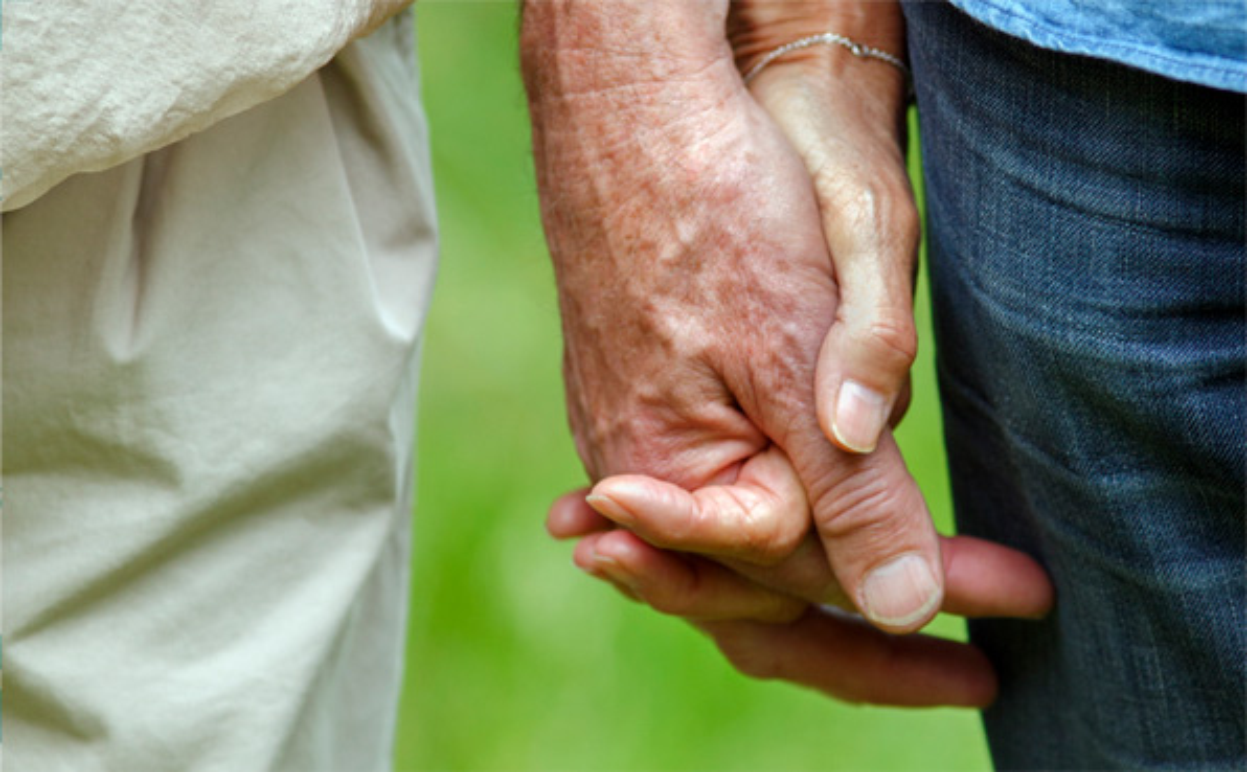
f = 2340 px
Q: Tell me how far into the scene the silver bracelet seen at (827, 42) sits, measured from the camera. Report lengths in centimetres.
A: 53.6 centimetres.
